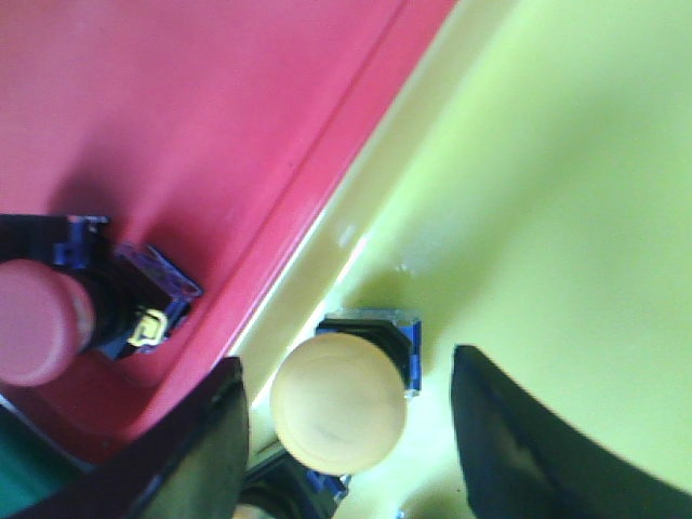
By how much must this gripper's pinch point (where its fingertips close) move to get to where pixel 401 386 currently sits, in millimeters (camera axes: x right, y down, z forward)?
(13, 5, 26)

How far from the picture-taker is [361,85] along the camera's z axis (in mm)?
182

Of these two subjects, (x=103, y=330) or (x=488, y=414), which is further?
(x=103, y=330)

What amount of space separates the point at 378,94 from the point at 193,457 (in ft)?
0.45

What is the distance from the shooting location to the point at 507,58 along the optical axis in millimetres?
200

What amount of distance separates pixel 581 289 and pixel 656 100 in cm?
7.2

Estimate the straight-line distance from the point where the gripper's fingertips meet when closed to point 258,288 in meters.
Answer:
0.09

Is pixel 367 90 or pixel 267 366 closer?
pixel 367 90

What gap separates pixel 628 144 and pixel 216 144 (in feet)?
0.52

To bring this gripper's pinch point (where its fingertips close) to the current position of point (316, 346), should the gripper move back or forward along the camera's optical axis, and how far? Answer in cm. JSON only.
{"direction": "forward", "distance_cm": 2.8}

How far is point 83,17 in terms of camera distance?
0.23m

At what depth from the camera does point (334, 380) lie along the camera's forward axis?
142mm

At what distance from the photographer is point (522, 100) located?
0.657 ft

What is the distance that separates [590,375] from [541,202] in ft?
0.22

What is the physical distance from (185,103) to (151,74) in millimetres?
20

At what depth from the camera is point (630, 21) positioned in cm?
19.1

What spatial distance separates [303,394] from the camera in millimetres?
145

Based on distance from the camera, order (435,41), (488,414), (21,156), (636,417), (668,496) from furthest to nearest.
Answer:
(21,156), (636,417), (435,41), (488,414), (668,496)

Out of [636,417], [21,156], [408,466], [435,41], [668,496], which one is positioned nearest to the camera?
[668,496]

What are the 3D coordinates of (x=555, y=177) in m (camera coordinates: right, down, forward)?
(0.079, -0.026, 0.199)

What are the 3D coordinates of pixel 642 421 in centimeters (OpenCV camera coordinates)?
(11.0, 6.4, 19.7)

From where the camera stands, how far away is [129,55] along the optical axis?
23.1 centimetres

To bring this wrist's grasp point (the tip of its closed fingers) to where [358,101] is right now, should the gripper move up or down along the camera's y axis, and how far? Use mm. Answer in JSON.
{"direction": "up", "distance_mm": 82}

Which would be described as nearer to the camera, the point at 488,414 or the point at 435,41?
the point at 488,414

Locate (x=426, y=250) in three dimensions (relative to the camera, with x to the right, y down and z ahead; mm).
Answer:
(33, 1, 211)

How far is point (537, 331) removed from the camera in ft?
0.67

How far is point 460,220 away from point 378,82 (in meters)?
0.06
